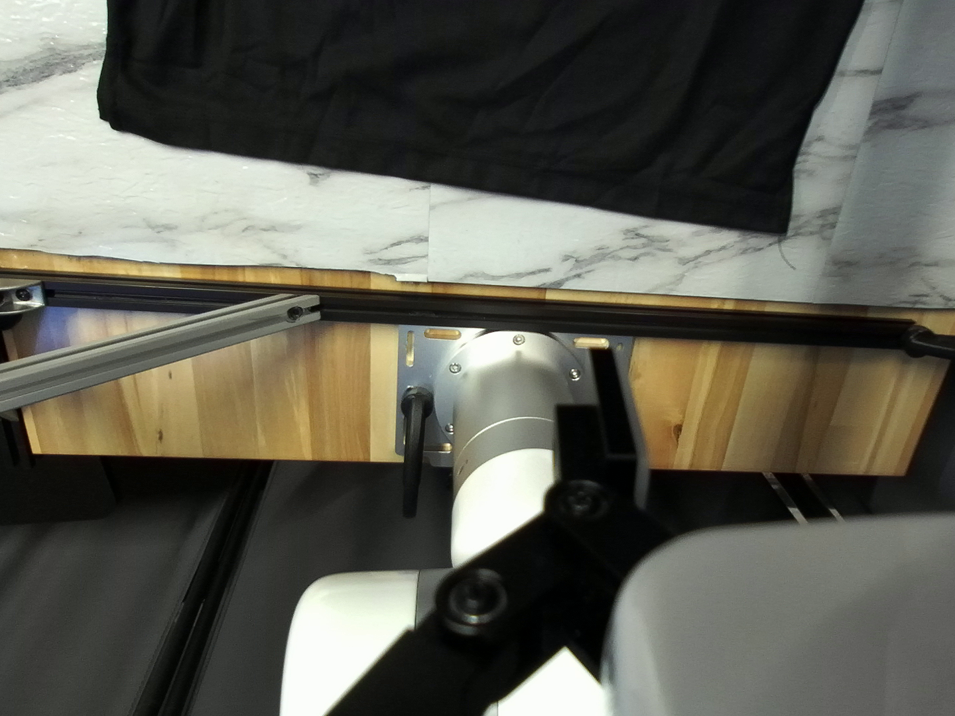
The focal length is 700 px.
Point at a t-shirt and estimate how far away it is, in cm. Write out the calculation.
Location: (622, 105)
Endpoints: (101, 116), (810, 116)
Size in pixels = 810 - 101 = 709 px
True size ≈ 47.2 cm
Depth = focal length × true size / size in pixels = 700 × 47.2 / 709 = 46.6 cm
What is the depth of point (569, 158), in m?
0.488
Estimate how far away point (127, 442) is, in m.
0.570
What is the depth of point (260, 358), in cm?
54.8
